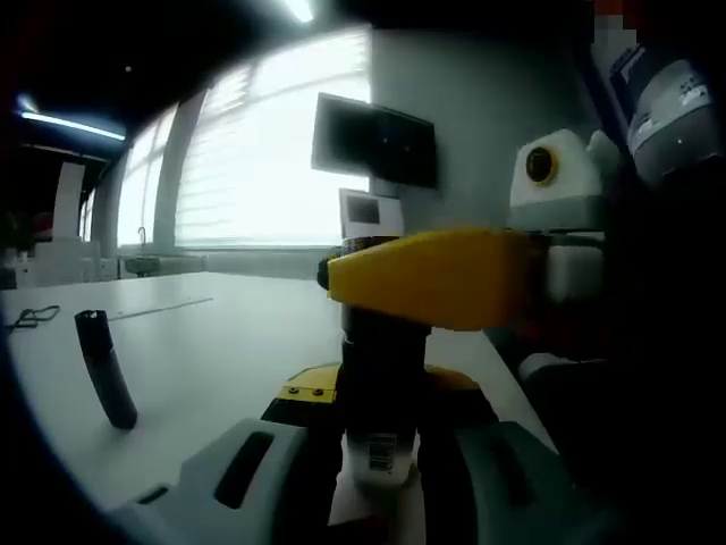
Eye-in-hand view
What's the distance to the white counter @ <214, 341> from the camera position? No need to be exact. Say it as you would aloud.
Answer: Two hundred sixty-nine millimetres.
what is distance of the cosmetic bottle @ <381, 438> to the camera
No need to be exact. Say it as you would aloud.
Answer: Eighty-three millimetres.
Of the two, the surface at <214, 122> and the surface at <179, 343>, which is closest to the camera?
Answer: The surface at <179, 343>.
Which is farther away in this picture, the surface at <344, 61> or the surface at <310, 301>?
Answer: The surface at <344, 61>.
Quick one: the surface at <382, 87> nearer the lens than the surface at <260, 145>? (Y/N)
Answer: Y.
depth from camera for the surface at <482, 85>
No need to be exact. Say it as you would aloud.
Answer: One thousand one hundred four millimetres.
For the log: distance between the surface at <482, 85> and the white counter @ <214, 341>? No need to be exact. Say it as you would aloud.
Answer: One thousand seven hundred sixty millimetres.
